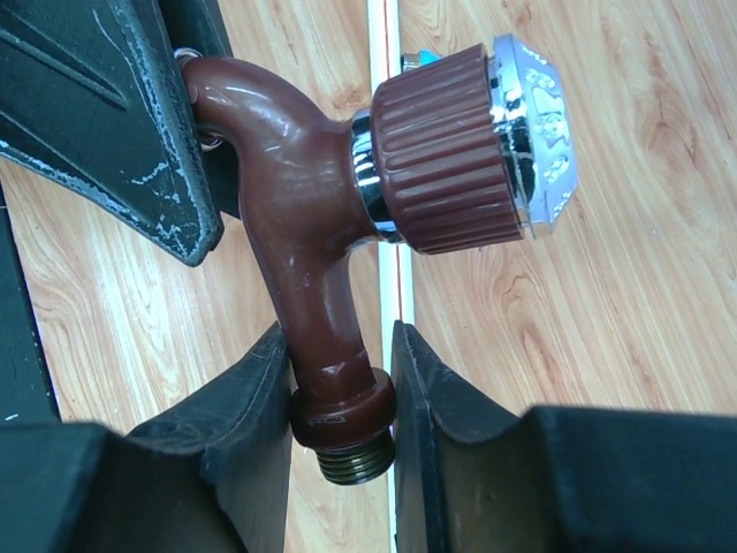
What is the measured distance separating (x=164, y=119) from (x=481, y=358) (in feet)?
1.12

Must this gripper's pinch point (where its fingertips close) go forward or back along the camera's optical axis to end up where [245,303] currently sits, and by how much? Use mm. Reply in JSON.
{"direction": "forward", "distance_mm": 228}

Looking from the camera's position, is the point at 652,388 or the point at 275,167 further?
the point at 652,388

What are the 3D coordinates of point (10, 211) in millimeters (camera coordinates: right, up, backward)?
(-273, 50, -360)

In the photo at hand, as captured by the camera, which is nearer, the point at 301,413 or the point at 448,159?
the point at 448,159

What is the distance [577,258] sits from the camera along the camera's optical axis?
0.42 m

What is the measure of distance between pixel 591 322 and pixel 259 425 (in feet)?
1.29

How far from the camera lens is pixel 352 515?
1.203ft

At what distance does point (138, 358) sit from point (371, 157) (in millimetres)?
330

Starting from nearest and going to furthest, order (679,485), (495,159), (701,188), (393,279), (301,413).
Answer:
(679,485) < (495,159) < (301,413) < (393,279) < (701,188)

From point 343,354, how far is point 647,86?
0.47 metres

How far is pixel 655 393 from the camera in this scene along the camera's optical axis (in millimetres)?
416

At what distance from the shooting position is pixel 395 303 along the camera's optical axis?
0.38 metres

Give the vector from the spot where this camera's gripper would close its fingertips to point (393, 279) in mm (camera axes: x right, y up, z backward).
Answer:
(33, 15, -240)

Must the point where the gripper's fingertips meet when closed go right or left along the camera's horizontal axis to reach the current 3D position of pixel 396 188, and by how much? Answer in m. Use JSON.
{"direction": "right", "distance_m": 0.019}

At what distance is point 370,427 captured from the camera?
0.11 m

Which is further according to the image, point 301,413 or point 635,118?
point 635,118

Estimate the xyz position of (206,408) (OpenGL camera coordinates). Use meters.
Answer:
(-0.027, -0.022, -0.082)

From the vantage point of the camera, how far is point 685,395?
41.9 centimetres

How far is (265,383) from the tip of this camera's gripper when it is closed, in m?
0.05

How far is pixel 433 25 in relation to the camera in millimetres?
435

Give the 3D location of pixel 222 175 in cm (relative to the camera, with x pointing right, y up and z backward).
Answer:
(-3.5, 2.4, -11.7)

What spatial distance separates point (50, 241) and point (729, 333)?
55.9cm

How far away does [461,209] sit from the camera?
87 mm

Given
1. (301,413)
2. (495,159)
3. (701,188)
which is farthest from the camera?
(701,188)

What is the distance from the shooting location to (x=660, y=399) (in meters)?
0.42

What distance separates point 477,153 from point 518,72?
16 mm
